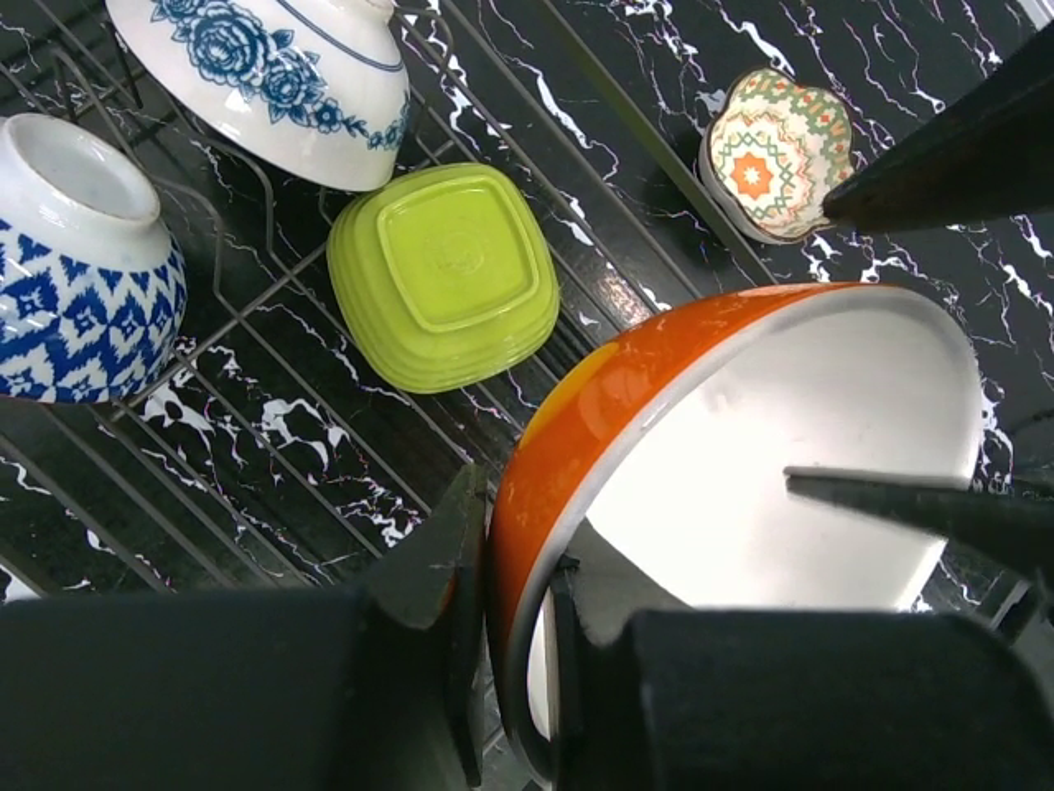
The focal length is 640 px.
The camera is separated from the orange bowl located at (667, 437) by 0.16 m.
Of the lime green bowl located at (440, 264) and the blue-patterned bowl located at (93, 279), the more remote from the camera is the lime green bowl.
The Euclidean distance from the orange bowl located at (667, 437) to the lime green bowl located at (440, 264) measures 0.14 m.
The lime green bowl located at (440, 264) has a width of 0.10 m.
